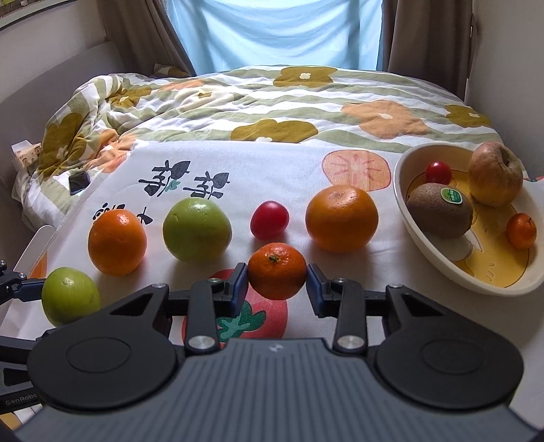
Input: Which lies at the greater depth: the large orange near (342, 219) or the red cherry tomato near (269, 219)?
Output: red cherry tomato
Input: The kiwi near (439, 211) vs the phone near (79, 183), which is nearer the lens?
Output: kiwi
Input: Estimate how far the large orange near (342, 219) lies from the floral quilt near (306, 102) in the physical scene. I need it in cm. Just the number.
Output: 75.3
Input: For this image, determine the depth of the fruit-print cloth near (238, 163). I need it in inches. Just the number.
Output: 12.0
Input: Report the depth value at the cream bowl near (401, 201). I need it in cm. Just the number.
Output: 19.0
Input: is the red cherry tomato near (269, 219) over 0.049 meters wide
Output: nope
